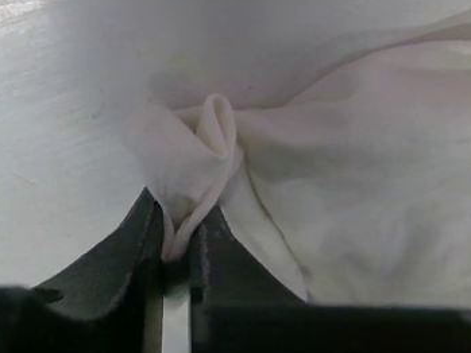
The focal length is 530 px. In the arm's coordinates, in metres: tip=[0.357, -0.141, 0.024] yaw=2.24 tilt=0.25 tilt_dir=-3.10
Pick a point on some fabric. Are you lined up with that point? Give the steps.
Fabric: at (460, 174)
Where the gripper would land: (179, 167)
Error right in the image ≈ 0.092 m
Error up in the image ≈ -0.011 m
Image right, in the arm's axes = (cos(yaw), sin(yaw)) = (cos(2.24), sin(2.24)) = (-0.620, 0.784)
Image up, in the arm's axes = (-sin(yaw), cos(yaw)) = (-0.784, -0.620)
Move = error right × image right + error up × image up = 0.092 × (-0.620, 0.784) + (-0.011) × (-0.784, -0.620) = (-0.048, 0.079) m
Target = tip + move = (0.357, -0.141) + (-0.048, 0.079) = (0.309, -0.062) m
Length of the move = √((-0.048)² + 0.079²) = 0.092 m
Lined up (within 0.02 m)? 0.092 ≥ 0.02, so no
